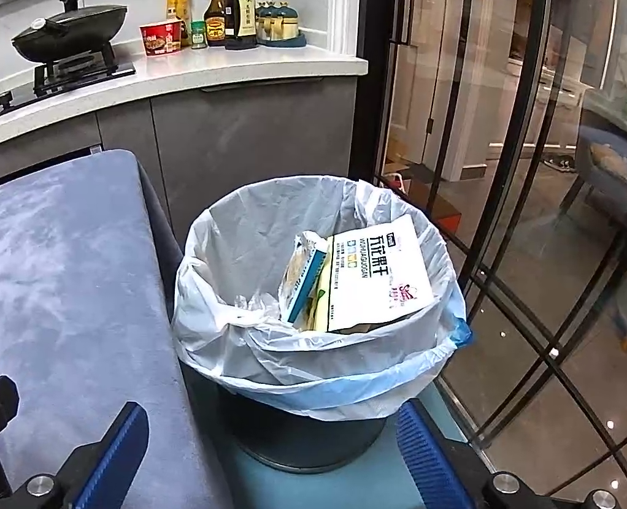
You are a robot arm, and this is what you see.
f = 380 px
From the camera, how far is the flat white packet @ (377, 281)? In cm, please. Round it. 34cm
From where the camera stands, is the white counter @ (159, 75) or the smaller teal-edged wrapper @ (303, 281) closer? the smaller teal-edged wrapper
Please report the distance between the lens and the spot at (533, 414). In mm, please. 981mm
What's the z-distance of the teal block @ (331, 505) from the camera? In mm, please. 394mm
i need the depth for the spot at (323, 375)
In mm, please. 266mm
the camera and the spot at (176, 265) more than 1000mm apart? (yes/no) no
